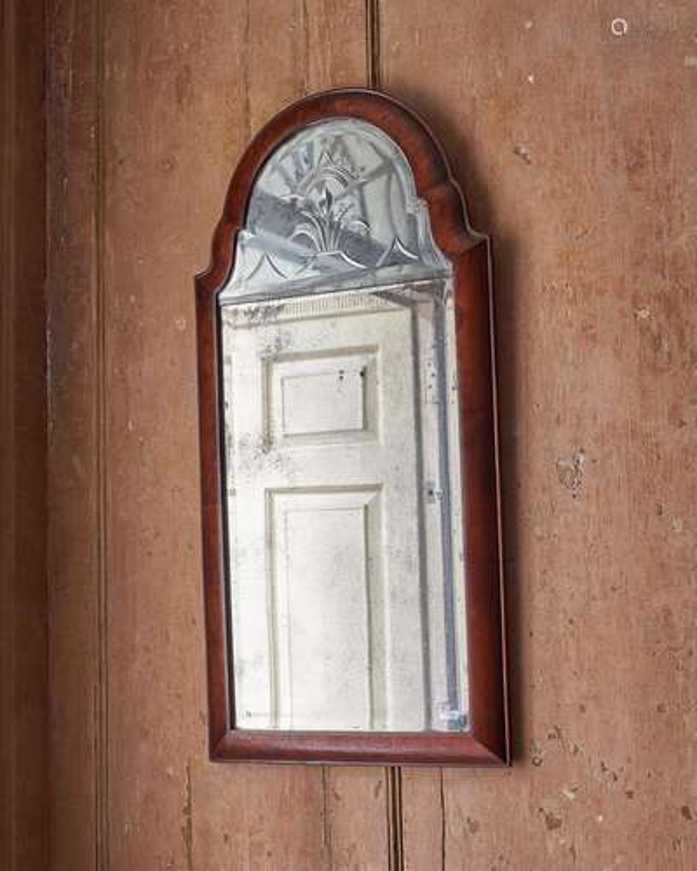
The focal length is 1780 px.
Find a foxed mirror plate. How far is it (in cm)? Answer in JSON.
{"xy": [344, 448], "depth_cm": 249.7}
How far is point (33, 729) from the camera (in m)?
2.663
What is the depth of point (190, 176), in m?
2.665
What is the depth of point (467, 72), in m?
2.512
